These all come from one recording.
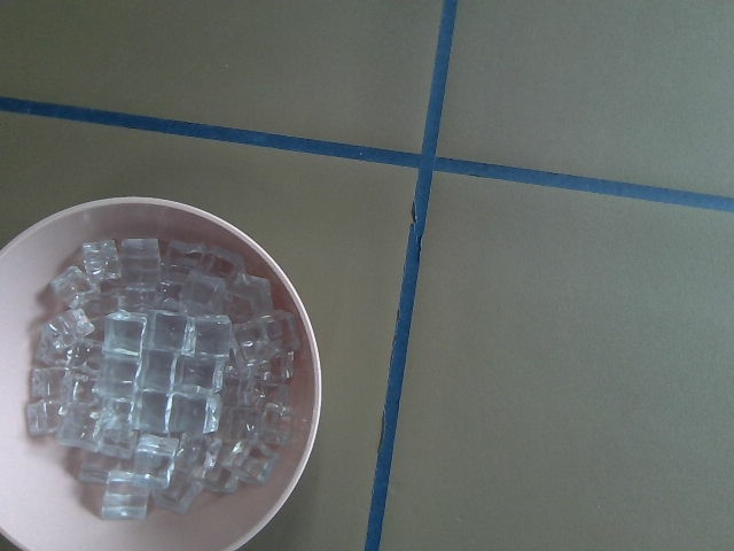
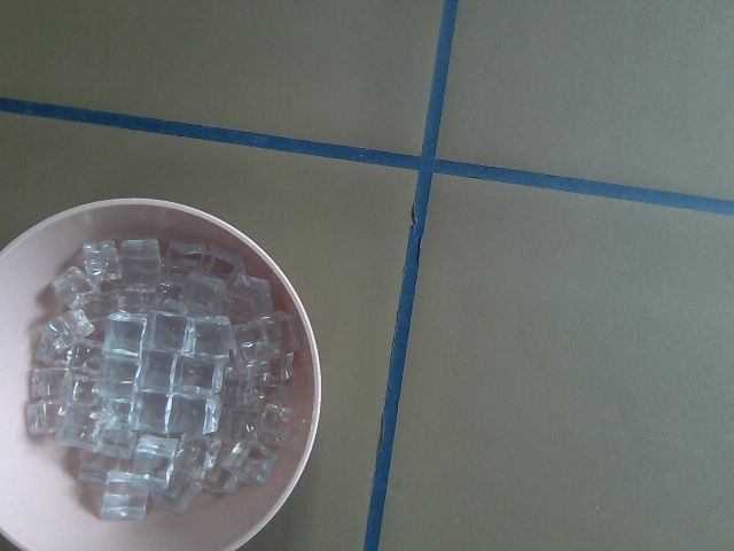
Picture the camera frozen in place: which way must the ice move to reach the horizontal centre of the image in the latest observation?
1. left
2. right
2
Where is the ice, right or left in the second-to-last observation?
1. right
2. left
2
